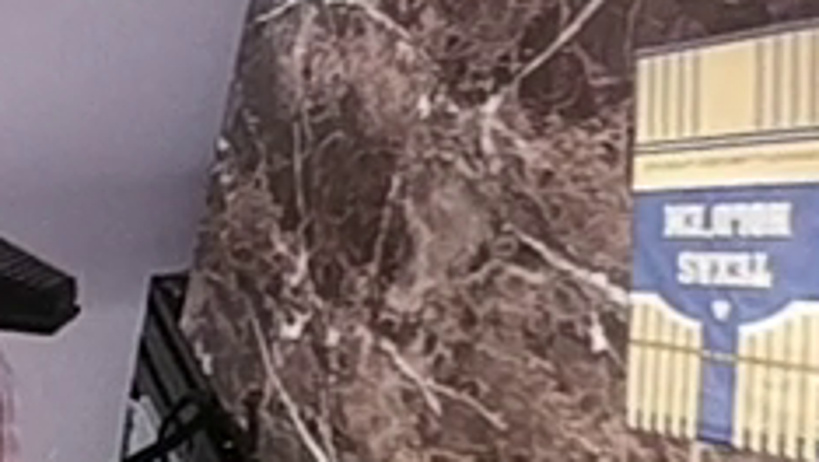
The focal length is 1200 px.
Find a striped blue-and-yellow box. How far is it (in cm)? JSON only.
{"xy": [768, 239], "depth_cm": 24.1}
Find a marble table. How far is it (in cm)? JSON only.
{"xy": [516, 33], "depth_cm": 35.9}
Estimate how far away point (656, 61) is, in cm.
27.2
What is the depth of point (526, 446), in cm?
35.2
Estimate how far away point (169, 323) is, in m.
0.649
